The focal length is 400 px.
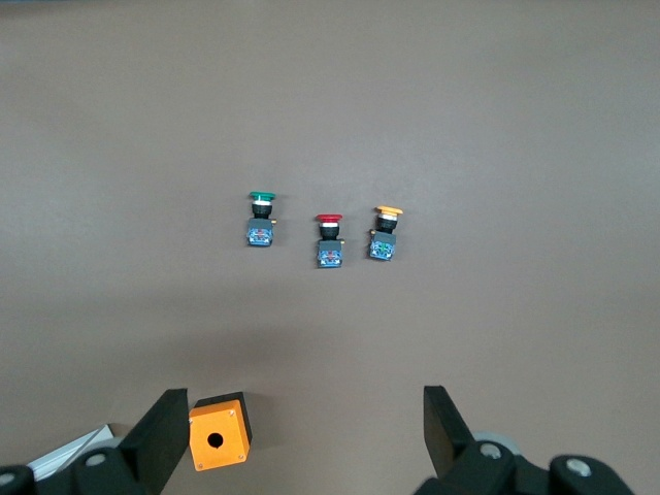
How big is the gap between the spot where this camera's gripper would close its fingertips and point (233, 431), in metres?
0.456

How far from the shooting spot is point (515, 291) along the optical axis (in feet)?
2.047

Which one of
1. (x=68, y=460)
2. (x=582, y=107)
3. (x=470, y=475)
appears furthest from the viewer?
(x=582, y=107)

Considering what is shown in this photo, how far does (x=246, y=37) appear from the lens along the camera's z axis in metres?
0.586

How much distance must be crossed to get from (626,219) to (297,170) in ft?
1.715

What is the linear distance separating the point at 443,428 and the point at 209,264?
530 millimetres

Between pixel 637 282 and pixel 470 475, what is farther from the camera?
pixel 637 282

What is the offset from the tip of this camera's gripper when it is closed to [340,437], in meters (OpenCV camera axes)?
(0.024, 0.237, 0.461)

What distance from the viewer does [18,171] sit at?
22.90 inches

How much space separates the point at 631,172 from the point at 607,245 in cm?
12.0

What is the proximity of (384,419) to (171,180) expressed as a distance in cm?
49.1

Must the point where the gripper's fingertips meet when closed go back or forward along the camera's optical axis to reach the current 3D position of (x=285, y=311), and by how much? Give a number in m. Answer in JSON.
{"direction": "forward", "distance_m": 0.447}

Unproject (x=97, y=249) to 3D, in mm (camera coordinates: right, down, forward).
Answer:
(-352, 0, 593)

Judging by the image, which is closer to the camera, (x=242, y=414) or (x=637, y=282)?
(x=242, y=414)

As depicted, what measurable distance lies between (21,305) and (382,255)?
545mm

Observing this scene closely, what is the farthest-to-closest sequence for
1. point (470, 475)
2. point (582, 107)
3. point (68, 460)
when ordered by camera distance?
point (582, 107) > point (68, 460) > point (470, 475)

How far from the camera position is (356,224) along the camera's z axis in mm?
608

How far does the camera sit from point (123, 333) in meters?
0.601

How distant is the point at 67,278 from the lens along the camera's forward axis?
59.3 centimetres

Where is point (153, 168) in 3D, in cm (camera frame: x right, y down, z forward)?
(-26.7, -12.0, 59.1)

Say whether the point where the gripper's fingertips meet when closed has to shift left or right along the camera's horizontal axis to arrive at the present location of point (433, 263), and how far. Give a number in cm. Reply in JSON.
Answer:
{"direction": "right", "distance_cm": 16.7}

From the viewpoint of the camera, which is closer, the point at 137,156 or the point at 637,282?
the point at 137,156

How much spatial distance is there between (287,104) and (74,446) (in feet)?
1.975

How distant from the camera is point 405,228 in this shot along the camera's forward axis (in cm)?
61.1

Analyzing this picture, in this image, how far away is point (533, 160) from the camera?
614mm

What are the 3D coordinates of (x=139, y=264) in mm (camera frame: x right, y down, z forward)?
(-290, 23, 597)

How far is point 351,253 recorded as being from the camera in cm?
61.0
